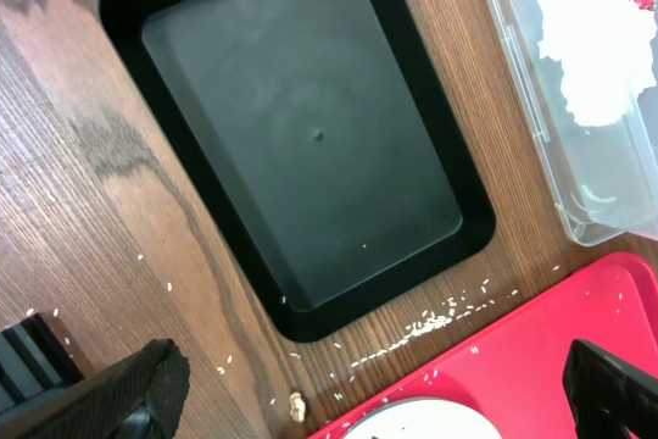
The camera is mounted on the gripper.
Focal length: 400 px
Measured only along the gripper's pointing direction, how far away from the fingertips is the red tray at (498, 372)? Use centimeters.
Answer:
20.1 centimeters.
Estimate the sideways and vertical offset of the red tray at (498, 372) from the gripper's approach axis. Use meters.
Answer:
0.116 meters right and 0.221 meters down.
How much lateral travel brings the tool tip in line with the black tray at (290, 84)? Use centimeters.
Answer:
6.6 centimeters left.
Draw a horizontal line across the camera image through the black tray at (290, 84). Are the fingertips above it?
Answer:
No.
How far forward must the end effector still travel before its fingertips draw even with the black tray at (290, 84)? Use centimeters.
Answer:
24.7 centimeters.
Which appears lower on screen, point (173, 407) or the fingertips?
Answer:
Point (173, 407).
